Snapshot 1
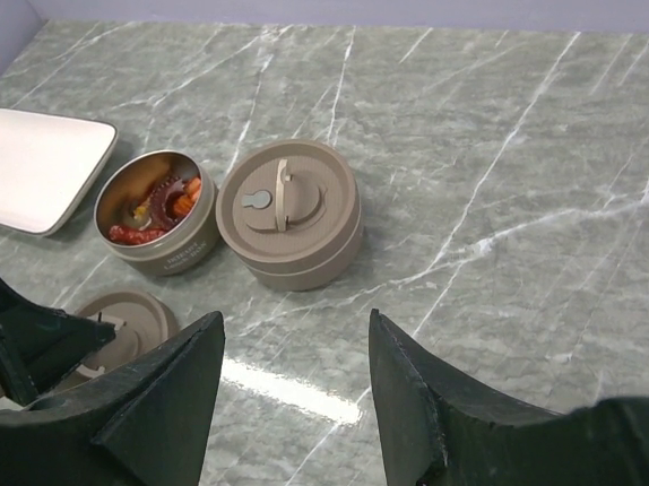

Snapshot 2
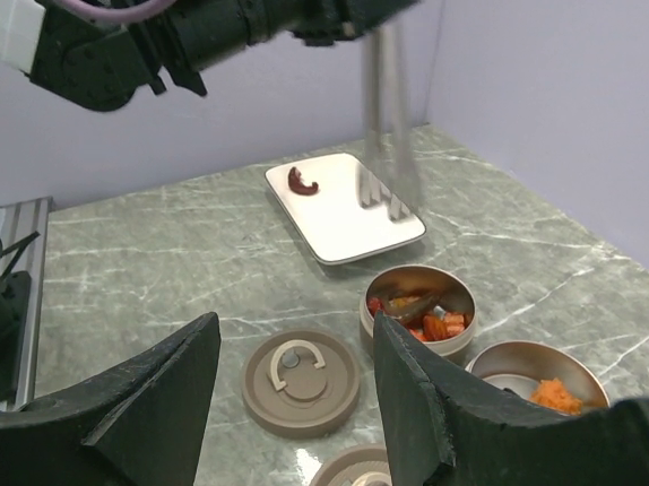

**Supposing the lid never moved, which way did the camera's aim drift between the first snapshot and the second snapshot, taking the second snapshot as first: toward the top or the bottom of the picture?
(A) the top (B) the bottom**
(B) the bottom

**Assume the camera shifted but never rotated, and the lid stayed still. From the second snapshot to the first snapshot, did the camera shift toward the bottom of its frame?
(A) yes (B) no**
(A) yes

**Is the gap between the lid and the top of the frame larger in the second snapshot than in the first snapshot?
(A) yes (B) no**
(A) yes

